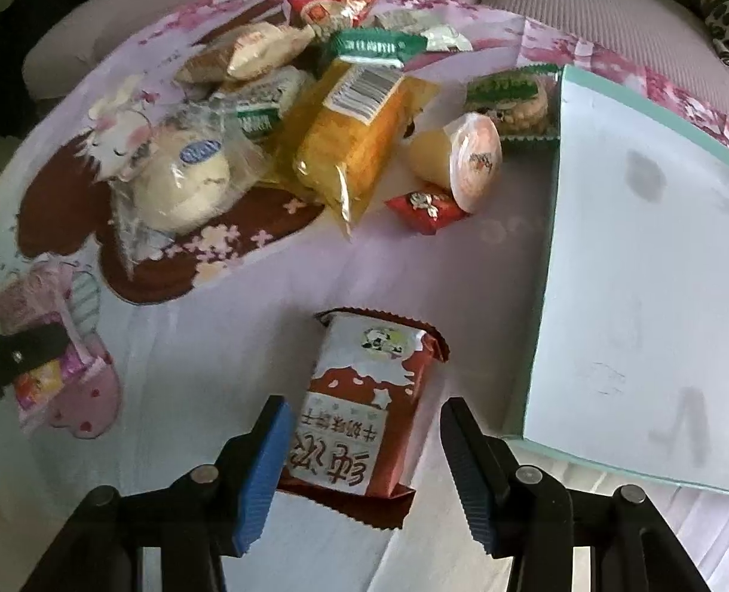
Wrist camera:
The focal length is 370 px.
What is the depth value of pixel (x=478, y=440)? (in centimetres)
Around 8.3 centimetres
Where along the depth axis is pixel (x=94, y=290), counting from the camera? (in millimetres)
Around 175 millimetres
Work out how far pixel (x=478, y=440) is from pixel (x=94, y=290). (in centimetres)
Around 21.3 centimetres
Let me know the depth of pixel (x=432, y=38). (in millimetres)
Around 222 millimetres
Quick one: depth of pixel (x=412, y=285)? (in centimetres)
Around 16.1 centimetres
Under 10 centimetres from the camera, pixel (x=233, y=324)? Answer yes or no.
No
